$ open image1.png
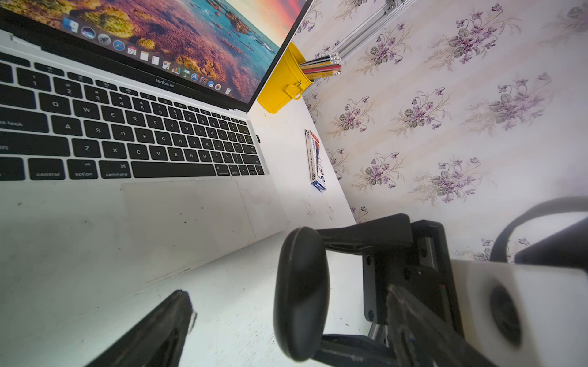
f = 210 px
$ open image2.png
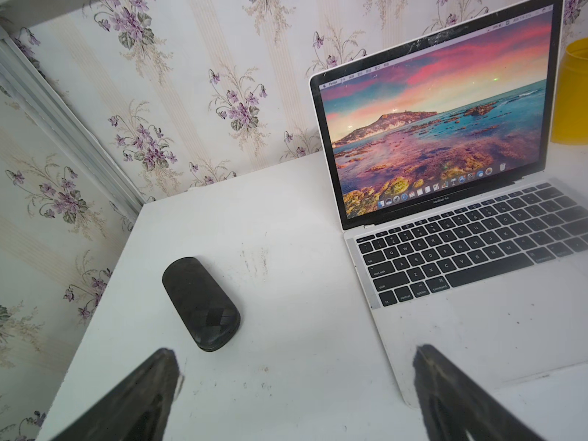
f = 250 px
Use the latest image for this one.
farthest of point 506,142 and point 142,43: point 142,43
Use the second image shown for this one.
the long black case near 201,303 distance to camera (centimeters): 32.4
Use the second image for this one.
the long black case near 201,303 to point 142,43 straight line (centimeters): 43.6
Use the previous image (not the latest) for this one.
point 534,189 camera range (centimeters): 54.3
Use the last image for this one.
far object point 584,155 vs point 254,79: point 254,79
